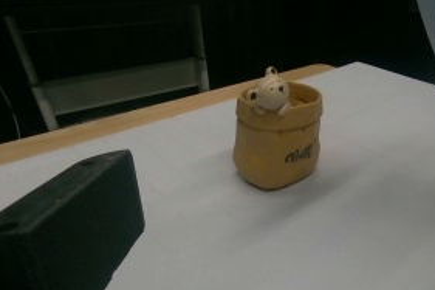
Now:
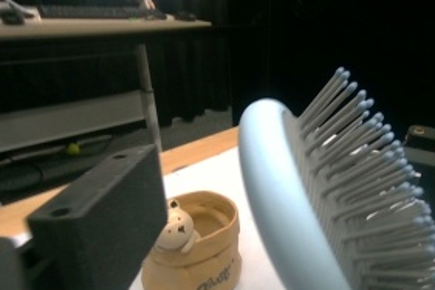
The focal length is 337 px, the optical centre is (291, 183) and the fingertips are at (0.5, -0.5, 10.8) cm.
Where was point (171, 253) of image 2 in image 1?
[268, 115]
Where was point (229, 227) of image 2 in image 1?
[316, 104]
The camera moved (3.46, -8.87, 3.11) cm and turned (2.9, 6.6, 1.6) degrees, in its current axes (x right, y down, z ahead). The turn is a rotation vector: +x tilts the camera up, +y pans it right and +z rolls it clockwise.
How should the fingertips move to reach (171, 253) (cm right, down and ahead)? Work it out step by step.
Same point in image 1: (268, 115)
Lens distortion: small
Without the rotation = (268, 115) rotated by (-2.9, -6.6, -1.6) degrees = (227, 133)
Disparity in y = 133 - 253 = -120 px
Pixels from centre = 133 - 183 = -50 px
Depth = (focal length · move down - pixels from centre · move ahead) / disparity = (337 · (-8.87) - (-50) · 3.11) / (-120) = (-2989.19 - (-155.5)) / (-120) = -2833.69 / (-120) = 23.6 cm
Right of the camera = (x - centre x) · depth / focal length = (171 - 291) · 23.6 / 337 = -8.4 cm
Down from the camera = (y - centre y) · depth / focal length = (253 - 183) · 23.6 / 337 = 4.9 cm
Offset = (right, down, depth) - fingertips = (-8.4, 4.9, 23.6) - (0.5, -0.5, 10.8) = (-8.9, 5.4, 12.8) cm
Would the fingertips close on that exact spot? no
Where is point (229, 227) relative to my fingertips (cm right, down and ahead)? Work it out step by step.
Same point in image 1: (316, 104)
Lens distortion: small
Without the rotation = (316, 104) rotated by (-2.9, -6.6, -1.6) degrees = (275, 122)
Disparity in y = 122 - 227 = -105 px
Pixels from centre = 122 - 183 = -61 px
Depth = (focal length · move down - pixels from centre · move ahead) / disparity = (337 · (-8.87) - (-61) · 3.11) / (-105) = (-2989.19 - (-189.71)) / (-105) = -2799.48 / (-105) = 26.7 cm
Right of the camera = (x - centre x) · depth / focal length = (229 - 291) · 26.7 / 337 = -4.9 cm
Down from the camera = (y - centre y) · depth / focal length = (227 - 183) · 26.7 / 337 = 3.5 cm
Offset = (right, down, depth) - fingertips = (-4.9, 3.5, 26.7) - (0.5, -0.5, 10.8) = (-5.4, 4.0, 15.9) cm
Would the fingertips close on that exact spot? no
